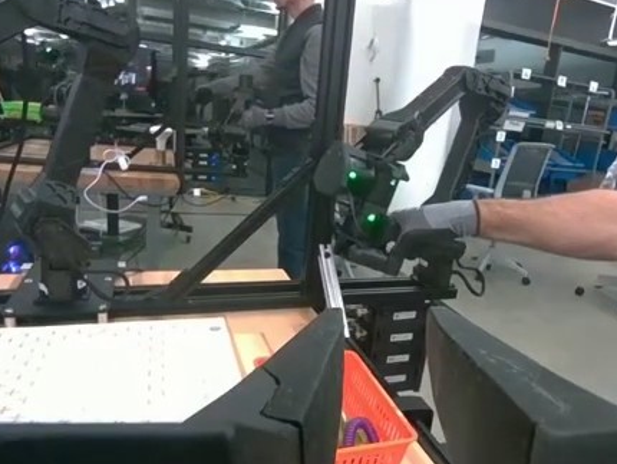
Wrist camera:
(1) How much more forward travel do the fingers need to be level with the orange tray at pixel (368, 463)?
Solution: 20 centimeters
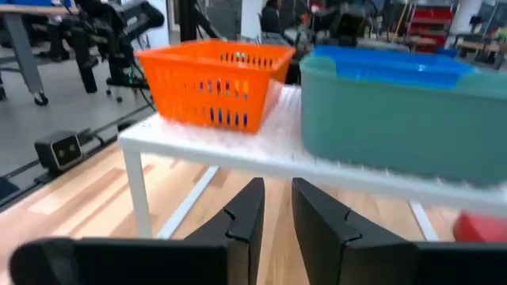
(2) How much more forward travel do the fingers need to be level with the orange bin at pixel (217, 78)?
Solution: 10 centimeters
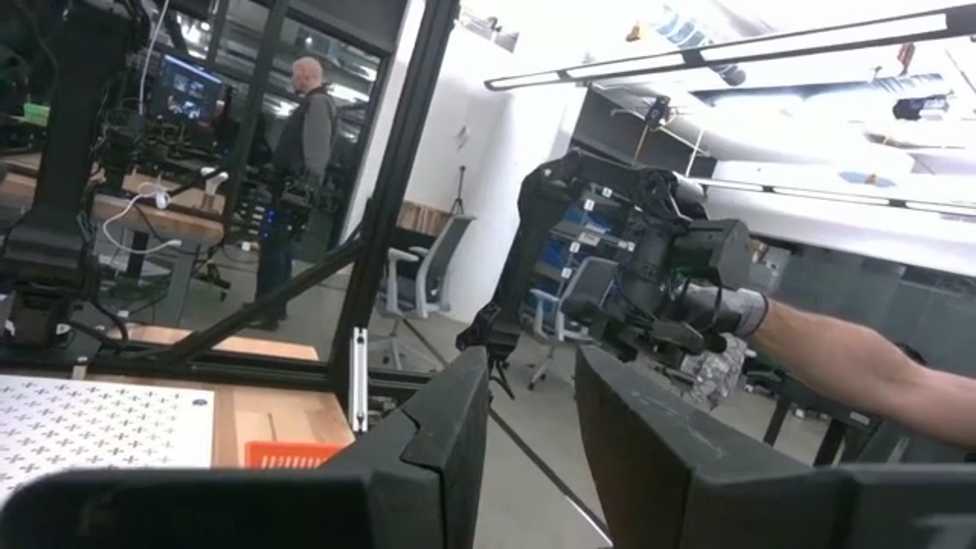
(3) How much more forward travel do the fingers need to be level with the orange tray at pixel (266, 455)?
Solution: 28 centimeters
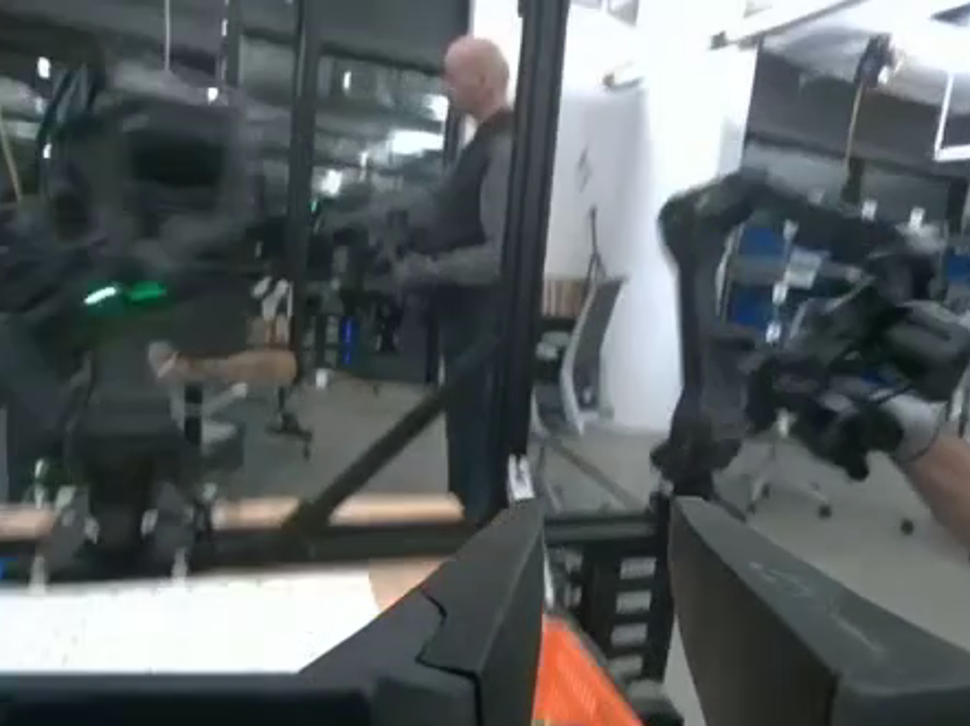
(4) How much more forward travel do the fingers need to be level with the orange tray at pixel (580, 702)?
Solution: 28 centimeters
